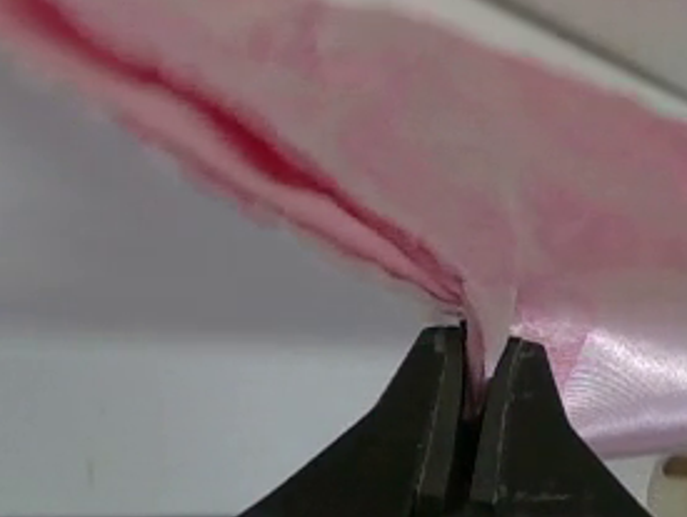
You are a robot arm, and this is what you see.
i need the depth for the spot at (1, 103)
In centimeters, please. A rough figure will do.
46 cm from the camera.
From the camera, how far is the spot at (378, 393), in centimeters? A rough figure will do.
Approximately 59 cm.
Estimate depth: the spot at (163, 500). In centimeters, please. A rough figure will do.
Looks like 49 cm.
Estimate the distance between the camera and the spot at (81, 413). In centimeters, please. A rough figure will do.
About 48 cm.
